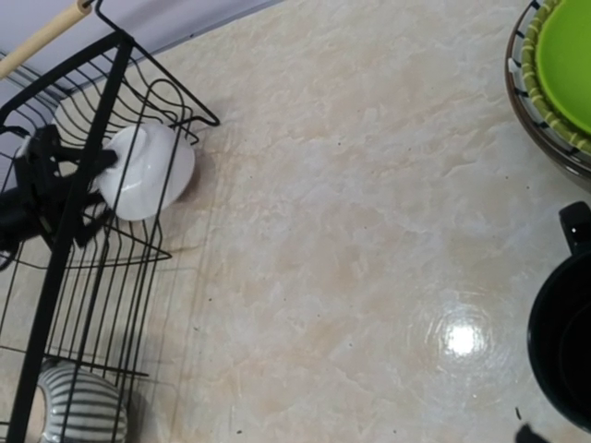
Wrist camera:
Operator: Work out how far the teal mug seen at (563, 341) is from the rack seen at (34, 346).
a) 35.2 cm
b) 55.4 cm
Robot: a
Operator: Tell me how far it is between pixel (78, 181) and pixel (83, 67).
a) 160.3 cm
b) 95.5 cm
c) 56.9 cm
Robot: c
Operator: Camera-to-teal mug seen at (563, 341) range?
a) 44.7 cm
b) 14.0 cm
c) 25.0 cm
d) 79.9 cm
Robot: c
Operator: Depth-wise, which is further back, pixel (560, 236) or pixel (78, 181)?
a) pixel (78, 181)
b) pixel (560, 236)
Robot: a
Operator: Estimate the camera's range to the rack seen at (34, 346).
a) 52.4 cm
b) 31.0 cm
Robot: b
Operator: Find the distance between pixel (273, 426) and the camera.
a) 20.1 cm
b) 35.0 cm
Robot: b
